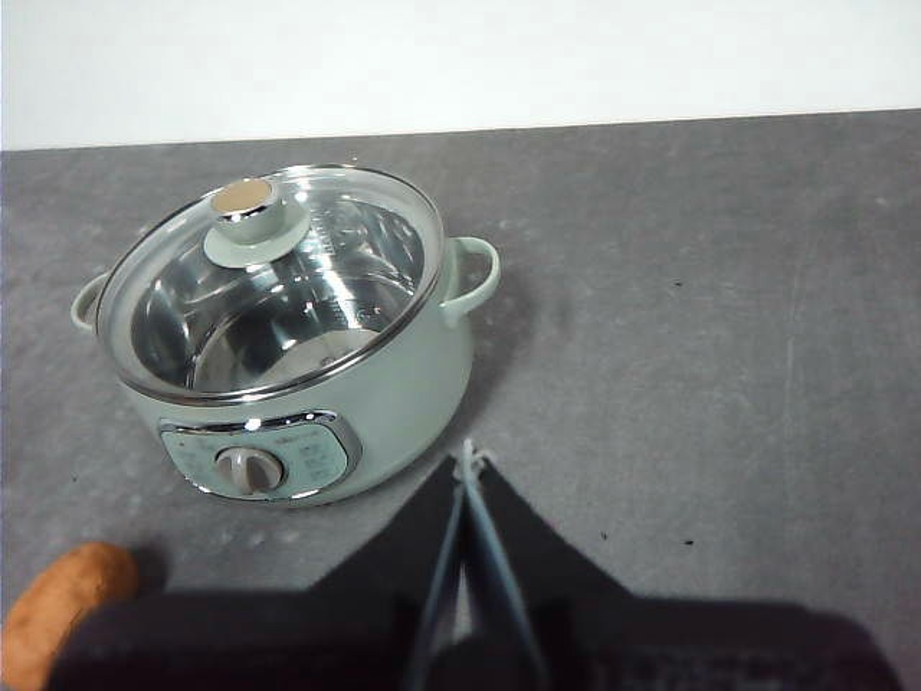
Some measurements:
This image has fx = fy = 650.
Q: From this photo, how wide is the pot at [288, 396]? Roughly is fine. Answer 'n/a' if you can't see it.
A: 219 mm
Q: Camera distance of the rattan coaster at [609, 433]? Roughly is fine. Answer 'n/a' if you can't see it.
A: n/a
